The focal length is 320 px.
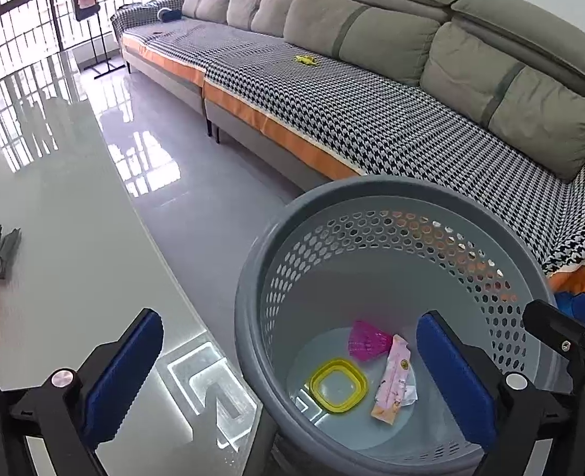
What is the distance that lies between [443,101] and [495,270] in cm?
100.1

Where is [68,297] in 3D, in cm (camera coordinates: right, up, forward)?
(-14.7, -4.1, 17.1)

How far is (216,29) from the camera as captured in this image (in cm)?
167.8

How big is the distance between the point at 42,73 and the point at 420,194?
0.82 meters

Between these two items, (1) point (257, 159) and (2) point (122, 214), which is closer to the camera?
(2) point (122, 214)

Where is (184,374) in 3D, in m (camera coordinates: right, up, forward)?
(-0.056, -0.072, 0.149)

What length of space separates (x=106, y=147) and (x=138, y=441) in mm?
277

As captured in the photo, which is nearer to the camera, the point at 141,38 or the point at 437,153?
the point at 437,153

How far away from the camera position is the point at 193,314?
0.567 ft

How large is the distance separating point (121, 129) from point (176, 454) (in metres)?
1.99

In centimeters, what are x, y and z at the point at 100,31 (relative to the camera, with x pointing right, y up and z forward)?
(-209.4, 221.1, 246.3)

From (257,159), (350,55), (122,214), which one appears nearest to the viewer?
(122,214)

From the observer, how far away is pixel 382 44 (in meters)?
1.10

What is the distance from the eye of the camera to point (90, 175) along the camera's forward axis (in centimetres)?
25.0

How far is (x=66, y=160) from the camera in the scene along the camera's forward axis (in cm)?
26.7

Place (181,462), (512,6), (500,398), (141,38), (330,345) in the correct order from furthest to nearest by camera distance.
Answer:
(141,38), (512,6), (330,345), (181,462), (500,398)

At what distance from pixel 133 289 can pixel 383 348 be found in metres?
0.35

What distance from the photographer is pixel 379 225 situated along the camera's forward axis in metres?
0.31

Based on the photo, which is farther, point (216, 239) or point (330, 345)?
point (216, 239)

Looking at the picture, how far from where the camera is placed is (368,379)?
39.8cm

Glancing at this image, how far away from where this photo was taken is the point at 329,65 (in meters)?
1.19

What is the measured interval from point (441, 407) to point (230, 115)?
3.895 ft

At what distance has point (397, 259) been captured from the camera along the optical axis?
0.34m
